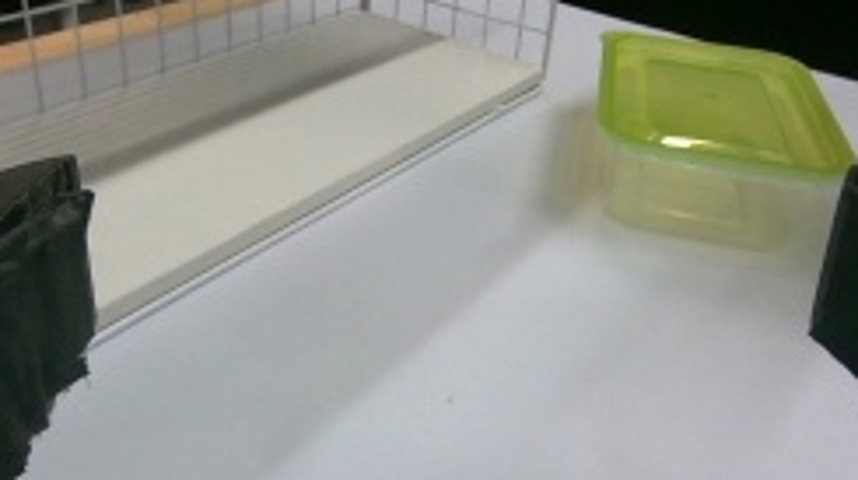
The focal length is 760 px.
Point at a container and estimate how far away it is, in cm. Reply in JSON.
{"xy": [730, 155], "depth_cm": 31.9}
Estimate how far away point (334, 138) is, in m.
0.394
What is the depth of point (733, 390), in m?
0.271
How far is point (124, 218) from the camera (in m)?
0.319
